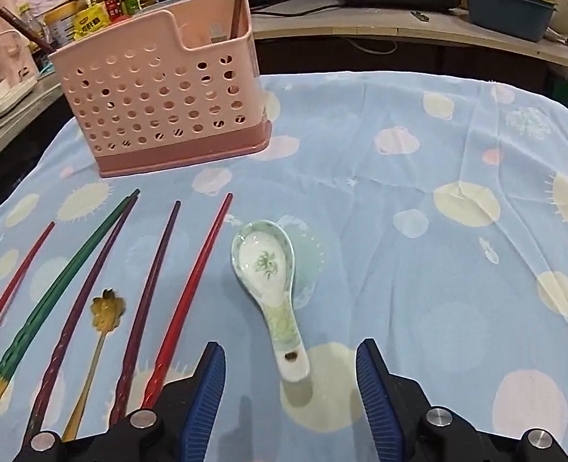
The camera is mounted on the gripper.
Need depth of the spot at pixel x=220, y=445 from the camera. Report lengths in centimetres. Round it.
roughly 14 centimetres
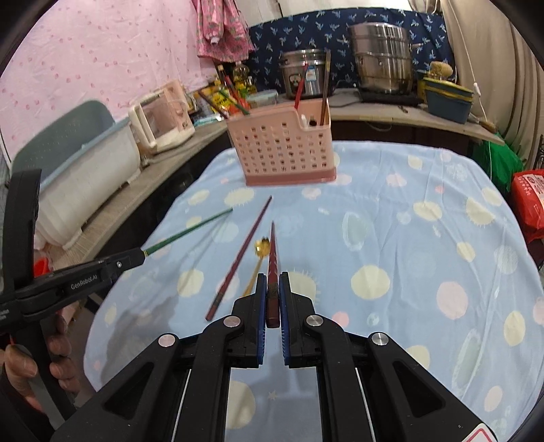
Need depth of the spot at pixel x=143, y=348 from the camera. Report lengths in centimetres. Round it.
roughly 20 centimetres
